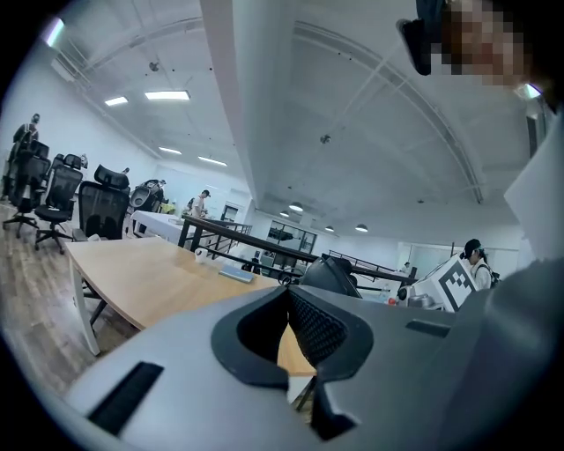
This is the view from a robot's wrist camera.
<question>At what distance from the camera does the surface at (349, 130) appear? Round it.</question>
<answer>approx. 2.3 metres</answer>
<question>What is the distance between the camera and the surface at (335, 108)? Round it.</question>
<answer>approx. 2.0 metres</answer>
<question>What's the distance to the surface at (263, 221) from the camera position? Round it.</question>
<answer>approx. 6.4 metres</answer>
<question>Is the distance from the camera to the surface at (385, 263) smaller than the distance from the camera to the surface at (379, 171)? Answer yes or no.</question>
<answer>no</answer>
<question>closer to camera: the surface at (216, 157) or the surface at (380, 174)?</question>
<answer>the surface at (380, 174)</answer>
